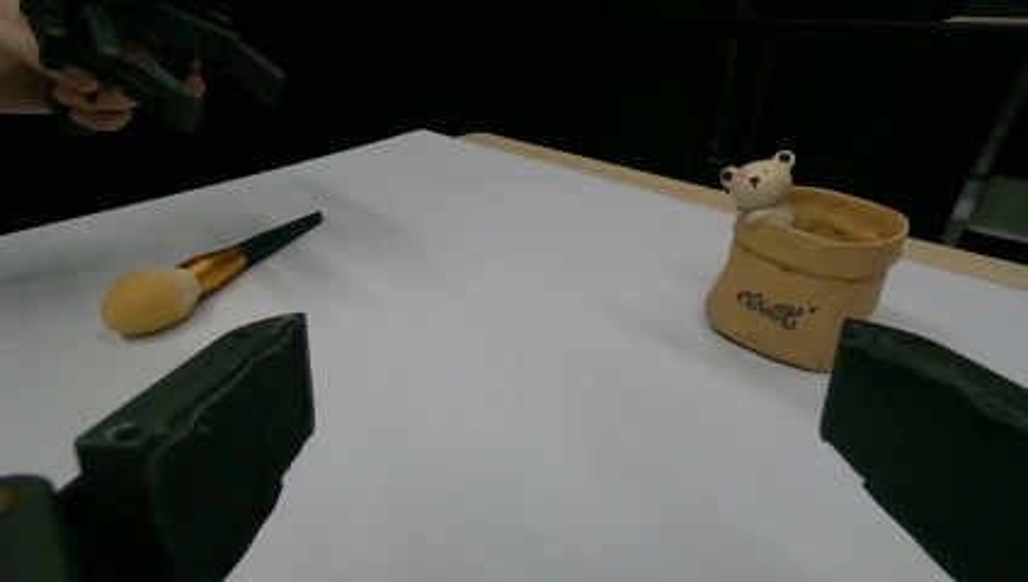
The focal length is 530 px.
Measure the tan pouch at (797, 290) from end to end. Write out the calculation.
Physical size ≈ 10.0 cm
Endpoints: (772, 358), (835, 192)
Apparent size = √((835 - 772)² + (358 - 192)²) = 178 px
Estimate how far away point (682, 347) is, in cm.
29.8
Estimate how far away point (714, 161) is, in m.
1.656
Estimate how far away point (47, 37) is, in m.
0.266
